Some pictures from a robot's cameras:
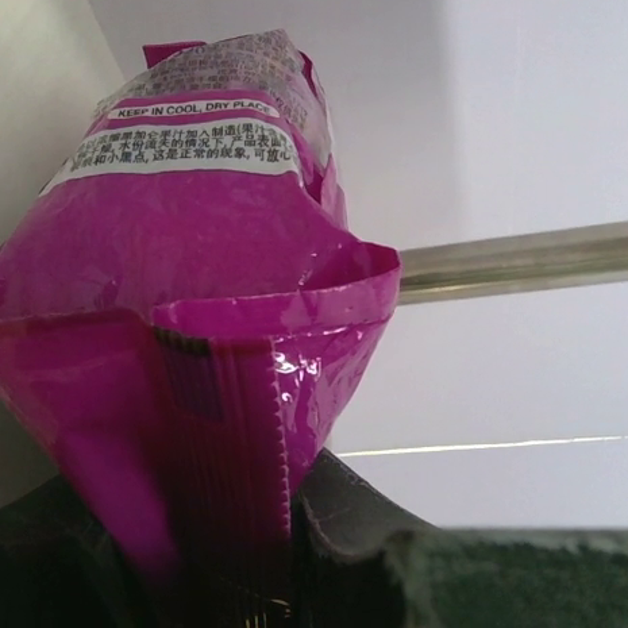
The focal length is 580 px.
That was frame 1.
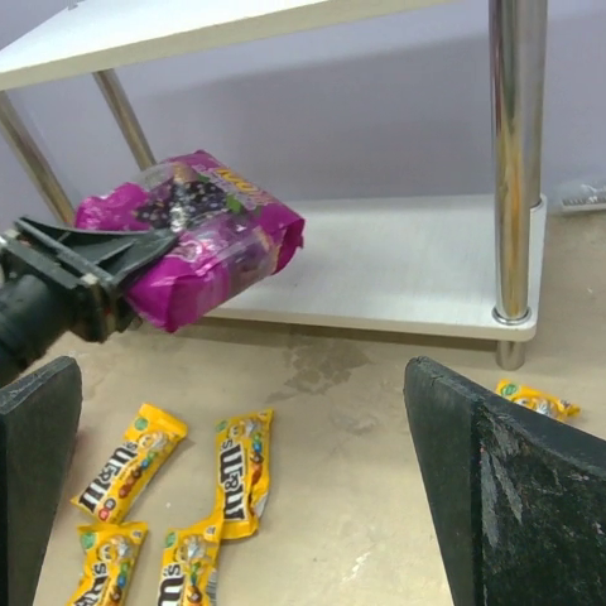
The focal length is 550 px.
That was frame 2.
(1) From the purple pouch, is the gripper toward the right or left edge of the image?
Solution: right
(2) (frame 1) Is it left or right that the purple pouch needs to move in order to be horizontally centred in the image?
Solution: right
